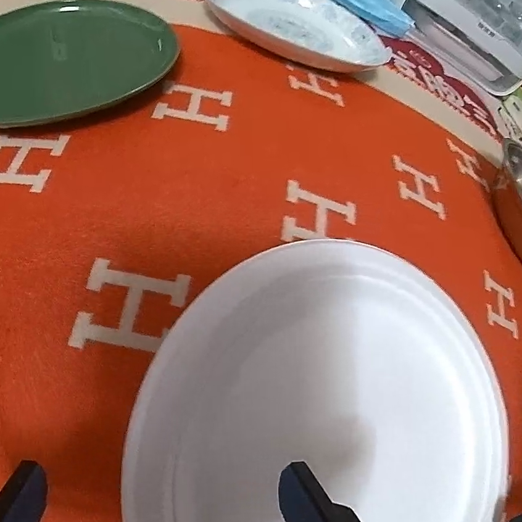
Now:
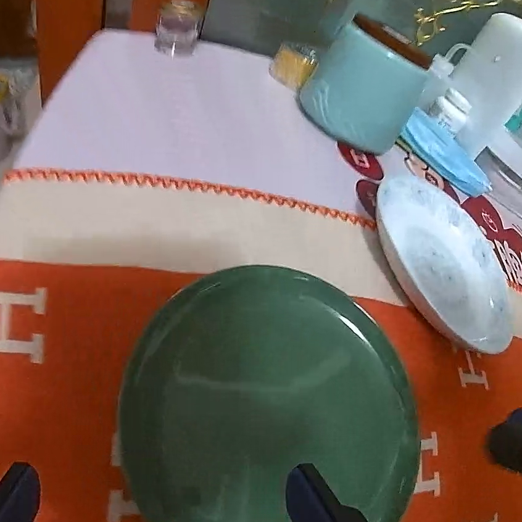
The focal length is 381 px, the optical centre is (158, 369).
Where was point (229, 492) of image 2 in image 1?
out of view
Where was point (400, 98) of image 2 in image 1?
out of view
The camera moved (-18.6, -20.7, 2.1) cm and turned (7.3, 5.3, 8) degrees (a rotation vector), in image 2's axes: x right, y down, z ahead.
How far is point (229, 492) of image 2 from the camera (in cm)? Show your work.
Same point in image 1: out of view, so can't triangulate
Depth by eye ≈ 17.4 cm
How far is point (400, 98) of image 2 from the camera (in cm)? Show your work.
Same point in image 1: out of view, so can't triangulate
Depth by eye ≈ 22.4 cm
